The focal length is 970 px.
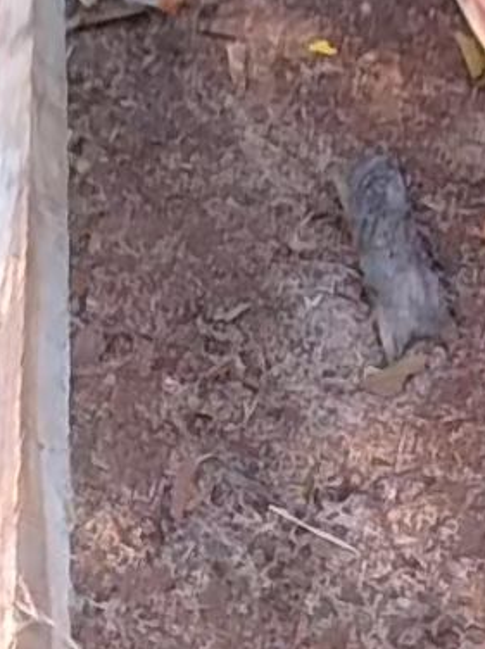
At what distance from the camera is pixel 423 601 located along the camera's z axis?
587 millimetres

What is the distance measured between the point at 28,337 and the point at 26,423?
0.218 feet

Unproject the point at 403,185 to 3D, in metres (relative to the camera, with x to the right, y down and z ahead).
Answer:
(0.135, -0.115, 0.821)

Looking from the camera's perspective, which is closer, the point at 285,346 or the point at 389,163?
the point at 285,346

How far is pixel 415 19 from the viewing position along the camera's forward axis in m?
0.98

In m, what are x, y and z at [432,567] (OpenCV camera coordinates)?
(0.121, 0.155, 0.602)

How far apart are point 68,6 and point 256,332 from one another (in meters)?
0.47

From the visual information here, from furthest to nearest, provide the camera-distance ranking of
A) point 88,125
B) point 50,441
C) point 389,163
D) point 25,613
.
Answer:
point 88,125
point 389,163
point 50,441
point 25,613

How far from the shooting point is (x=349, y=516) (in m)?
0.64

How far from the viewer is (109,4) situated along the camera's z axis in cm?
103.2

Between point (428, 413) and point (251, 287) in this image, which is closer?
point (428, 413)

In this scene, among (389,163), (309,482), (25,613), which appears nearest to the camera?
(25,613)

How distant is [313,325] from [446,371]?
0.11m

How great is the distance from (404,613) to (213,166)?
447 mm

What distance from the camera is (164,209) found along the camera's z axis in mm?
838

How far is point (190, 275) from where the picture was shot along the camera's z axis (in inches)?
30.97

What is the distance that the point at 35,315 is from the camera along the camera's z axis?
61.4 cm

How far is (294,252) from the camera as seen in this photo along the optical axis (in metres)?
0.80

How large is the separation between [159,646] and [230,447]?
151 mm

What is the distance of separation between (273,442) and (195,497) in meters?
0.07

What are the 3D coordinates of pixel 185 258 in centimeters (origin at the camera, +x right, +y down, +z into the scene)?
(-4.6, -5.3, 79.9)

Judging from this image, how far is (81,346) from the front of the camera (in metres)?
0.75

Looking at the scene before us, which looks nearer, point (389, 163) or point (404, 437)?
point (404, 437)
